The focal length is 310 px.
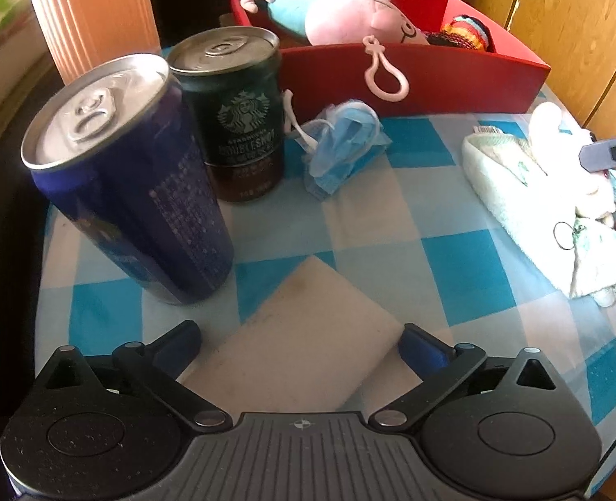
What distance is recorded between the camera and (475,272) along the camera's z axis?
16.7 cm

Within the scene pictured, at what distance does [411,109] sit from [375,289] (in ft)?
0.52

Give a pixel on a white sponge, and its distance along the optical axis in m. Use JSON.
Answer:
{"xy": [303, 333], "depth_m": 0.129}

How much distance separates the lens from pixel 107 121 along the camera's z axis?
0.06 meters

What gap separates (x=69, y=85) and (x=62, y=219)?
151mm

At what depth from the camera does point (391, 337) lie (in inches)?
5.12

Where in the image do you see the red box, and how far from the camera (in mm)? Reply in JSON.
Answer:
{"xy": [426, 83], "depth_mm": 198}

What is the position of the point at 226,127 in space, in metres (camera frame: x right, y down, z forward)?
(-0.037, -0.056, 0.129)

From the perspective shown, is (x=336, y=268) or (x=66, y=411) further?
(x=336, y=268)

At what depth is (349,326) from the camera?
0.13 metres

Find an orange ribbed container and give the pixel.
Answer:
[94,21]

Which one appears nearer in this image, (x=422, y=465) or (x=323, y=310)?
(x=422, y=465)

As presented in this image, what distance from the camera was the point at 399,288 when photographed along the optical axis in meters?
0.16

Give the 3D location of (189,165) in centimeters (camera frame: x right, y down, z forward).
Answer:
(-3.7, -2.7, 8.9)

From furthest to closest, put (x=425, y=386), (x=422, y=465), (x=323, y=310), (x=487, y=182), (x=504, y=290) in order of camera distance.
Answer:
(x=487, y=182) > (x=504, y=290) > (x=323, y=310) > (x=425, y=386) > (x=422, y=465)

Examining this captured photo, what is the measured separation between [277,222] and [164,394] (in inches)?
4.91

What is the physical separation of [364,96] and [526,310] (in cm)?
18.4

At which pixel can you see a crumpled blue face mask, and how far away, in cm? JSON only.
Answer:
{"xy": [342, 144], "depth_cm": 12.6}

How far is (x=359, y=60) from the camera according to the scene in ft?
0.56

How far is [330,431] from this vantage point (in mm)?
56

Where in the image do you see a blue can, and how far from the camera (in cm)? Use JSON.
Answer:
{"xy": [126, 177], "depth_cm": 7.0}

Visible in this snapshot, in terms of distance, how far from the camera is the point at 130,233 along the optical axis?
8.7 centimetres
